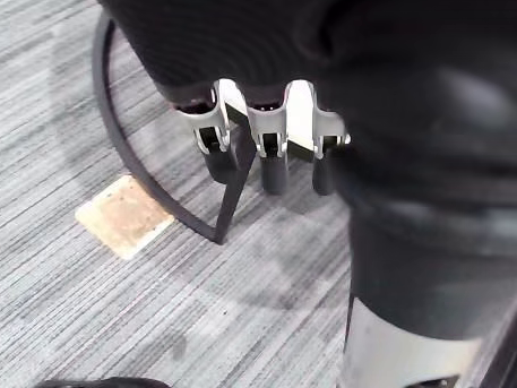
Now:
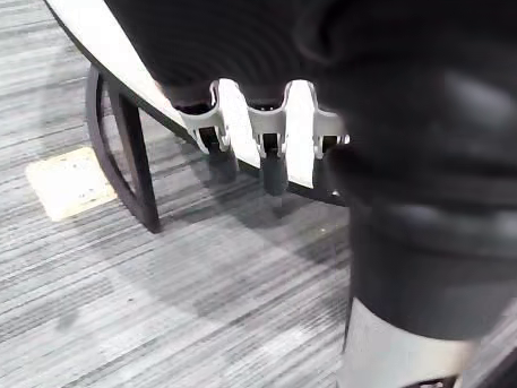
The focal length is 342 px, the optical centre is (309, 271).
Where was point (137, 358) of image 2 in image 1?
[251, 362]
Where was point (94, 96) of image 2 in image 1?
[110, 117]
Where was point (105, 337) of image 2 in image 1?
[218, 353]
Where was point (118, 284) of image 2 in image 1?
[209, 302]
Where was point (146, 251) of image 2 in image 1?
[220, 264]
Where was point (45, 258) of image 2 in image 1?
[135, 298]
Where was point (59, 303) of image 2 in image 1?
[165, 335]
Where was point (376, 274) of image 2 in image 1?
on the gripper
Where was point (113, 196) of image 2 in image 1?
[170, 219]
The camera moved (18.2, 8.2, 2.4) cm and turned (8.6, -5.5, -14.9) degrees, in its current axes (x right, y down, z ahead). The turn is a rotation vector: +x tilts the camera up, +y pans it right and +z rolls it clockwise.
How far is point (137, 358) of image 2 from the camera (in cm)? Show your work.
In image 1: (251, 362)
Lens distortion: small
Without the rotation = (251, 362) rotated by (-8.6, 5.5, 14.9) degrees = (253, 402)
Shift in x = 253 − 137 = 116 px
Pixels from centre = 253 − 309 = -56 px
Depth = (focal length × move right − pixels from centre × move ahead) ÷ shift = (342 × 18.2 − (-56) × 2.4) ÷ 116 = (6224.4 − (-134.4)) ÷ 116 = 6358.8 ÷ 116 = 54.8 cm
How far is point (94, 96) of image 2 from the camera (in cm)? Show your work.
In image 1: (110, 117)
Lens distortion: small
Without the rotation = (110, 117) rotated by (-8.6, 5.5, 14.9) degrees = (196, 143)
Shift in x = 196 − 94 = 102 px
Pixels from centre = 196 − 309 = -113 px
Depth = (focal length × move right − pixels from centre × move ahead) ÷ shift = (342 × 18.2 − (-113) × 2.4) ÷ 102 = (6224.4 − (-271.2)) ÷ 102 = 6495.6 ÷ 102 = 63.7 cm
